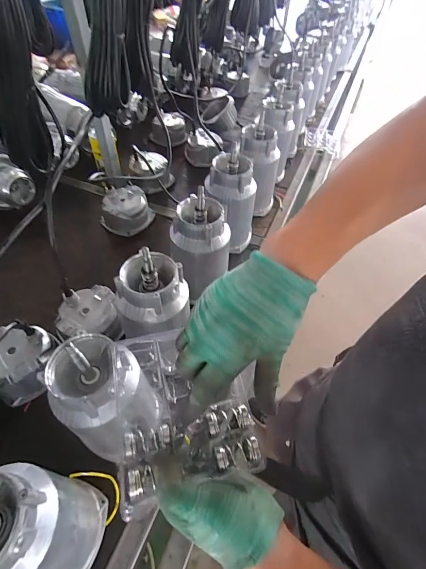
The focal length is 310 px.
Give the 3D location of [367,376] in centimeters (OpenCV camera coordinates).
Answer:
(14.3, 8.5, 28.6)

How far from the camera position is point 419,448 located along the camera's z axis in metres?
0.22

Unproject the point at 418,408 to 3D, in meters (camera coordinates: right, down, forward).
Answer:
(0.151, 0.091, 0.229)

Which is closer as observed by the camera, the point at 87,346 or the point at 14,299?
the point at 87,346

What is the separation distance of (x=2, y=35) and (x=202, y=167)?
77.6 centimetres

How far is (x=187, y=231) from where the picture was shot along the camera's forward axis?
22.57 inches

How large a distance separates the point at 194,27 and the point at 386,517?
36.46 inches

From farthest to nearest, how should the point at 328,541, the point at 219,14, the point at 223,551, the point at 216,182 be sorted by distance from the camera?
the point at 219,14 > the point at 216,182 > the point at 328,541 > the point at 223,551

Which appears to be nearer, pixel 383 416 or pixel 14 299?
pixel 383 416

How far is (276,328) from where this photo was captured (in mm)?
264

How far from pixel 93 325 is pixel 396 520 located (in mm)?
524

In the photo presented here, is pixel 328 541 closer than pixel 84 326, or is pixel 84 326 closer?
pixel 328 541

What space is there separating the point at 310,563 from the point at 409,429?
0.482 feet

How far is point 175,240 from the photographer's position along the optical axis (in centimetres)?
59.9

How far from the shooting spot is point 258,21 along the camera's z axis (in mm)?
1024

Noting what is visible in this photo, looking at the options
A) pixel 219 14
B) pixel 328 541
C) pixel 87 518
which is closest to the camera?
pixel 328 541

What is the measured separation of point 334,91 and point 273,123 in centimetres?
97.3

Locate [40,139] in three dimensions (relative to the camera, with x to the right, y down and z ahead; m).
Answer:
(-0.242, -0.204, 0.435)

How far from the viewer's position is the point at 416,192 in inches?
12.35

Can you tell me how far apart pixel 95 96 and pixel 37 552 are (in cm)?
62.6

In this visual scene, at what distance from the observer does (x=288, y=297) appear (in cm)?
27.1

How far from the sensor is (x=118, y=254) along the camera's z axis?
0.82 m

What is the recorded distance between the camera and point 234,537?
247 mm
